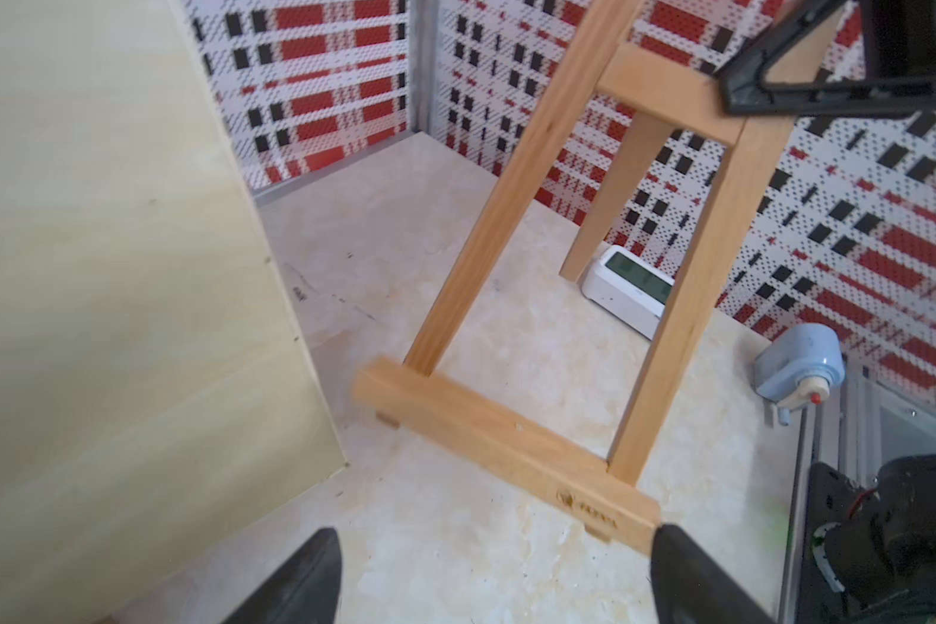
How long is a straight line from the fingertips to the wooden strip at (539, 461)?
13.0 centimetres

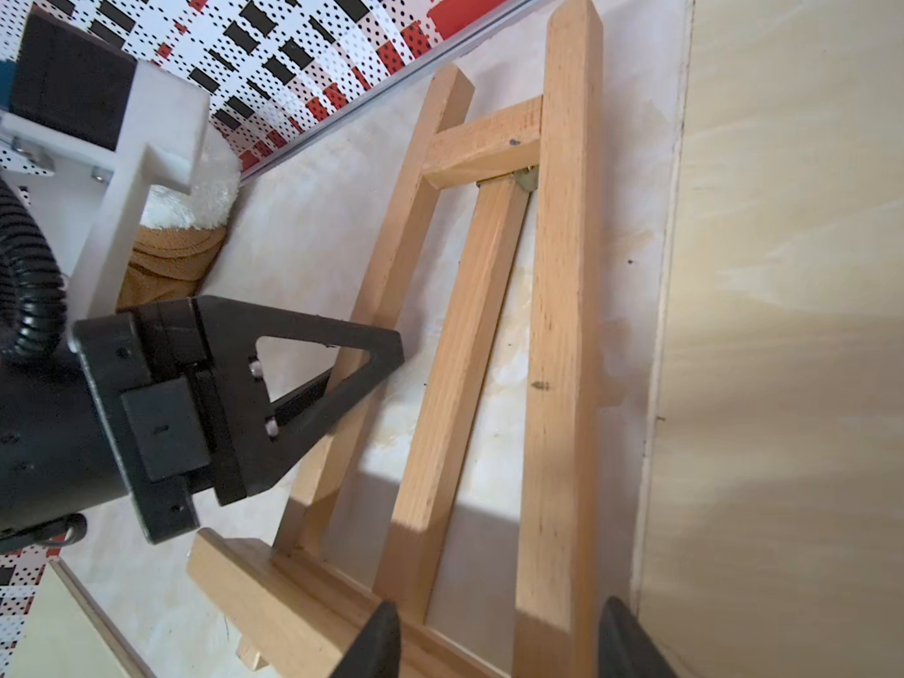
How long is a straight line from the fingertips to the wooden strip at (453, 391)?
9.3 centimetres

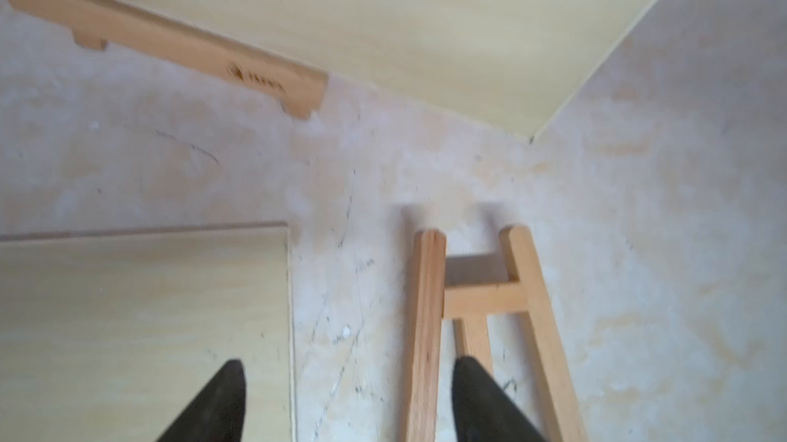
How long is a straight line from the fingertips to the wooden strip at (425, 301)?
13.9 centimetres

